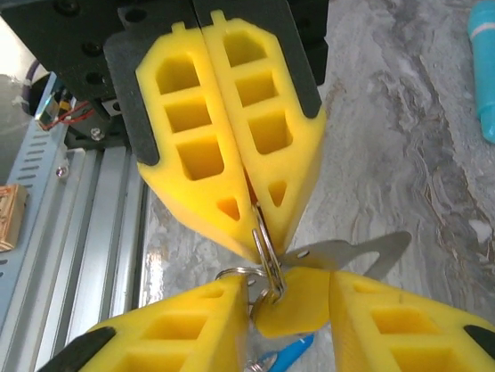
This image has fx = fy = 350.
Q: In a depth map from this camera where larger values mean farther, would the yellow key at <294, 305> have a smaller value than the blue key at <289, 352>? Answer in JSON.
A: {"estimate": "yes"}
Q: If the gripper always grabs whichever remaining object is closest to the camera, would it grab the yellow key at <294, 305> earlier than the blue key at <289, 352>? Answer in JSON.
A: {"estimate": "yes"}
